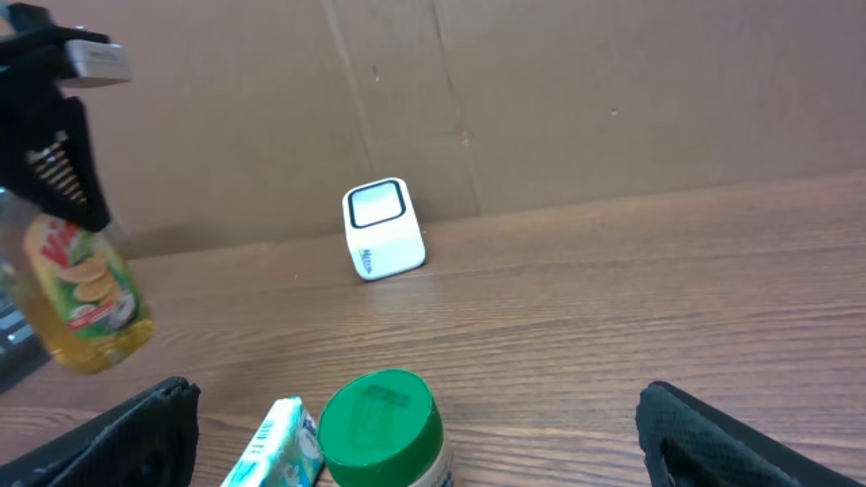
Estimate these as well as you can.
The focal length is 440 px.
Question: side-to-side offset of the pale green packet seen at (280, 459) from fingertips
Report lengths in inches. Answer in JSON. Positive means right.
Answer: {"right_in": -3.7}

Question: In the end effector frame, what up/down move lines me up with the pale green packet seen at (280, 459)? Report lengths in inches. Answer in JSON. Count up as positive.
Answer: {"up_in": -6.6}

Question: If we only count the gripper's forward direction, how far is the pale green packet seen at (280, 459) from the fingertips? Report lengths in inches. Answer in JSON.
Answer: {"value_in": 4.8}

